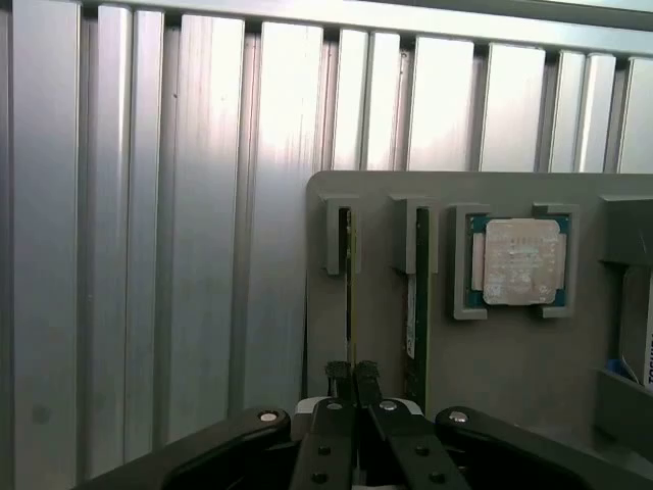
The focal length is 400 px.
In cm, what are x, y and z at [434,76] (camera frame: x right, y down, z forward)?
(5.7, -9.2, 21.0)

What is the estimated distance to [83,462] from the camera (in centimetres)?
21.3

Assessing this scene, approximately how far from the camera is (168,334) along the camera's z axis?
0.692 ft

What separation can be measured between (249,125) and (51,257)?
122 millimetres

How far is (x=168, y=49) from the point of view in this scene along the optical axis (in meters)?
0.20

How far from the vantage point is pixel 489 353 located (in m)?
0.22

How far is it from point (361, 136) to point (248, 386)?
0.479 feet

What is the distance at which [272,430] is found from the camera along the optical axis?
0.310ft

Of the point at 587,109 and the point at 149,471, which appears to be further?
the point at 587,109

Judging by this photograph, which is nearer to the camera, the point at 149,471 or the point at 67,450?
the point at 149,471

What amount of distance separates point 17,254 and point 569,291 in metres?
0.28

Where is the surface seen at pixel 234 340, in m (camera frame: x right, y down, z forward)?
(-0.049, 0.048, 0.214)

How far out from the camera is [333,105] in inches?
8.24

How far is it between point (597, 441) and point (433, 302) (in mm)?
128

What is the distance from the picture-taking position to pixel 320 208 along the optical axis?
0.20 m

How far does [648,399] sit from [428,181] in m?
0.15

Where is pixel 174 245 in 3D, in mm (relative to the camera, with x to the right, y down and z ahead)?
(-78, -2, 208)

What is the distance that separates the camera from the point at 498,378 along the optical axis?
0.714 ft

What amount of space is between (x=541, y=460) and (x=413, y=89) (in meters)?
0.18

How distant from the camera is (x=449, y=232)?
0.20m

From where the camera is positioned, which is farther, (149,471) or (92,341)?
(92,341)
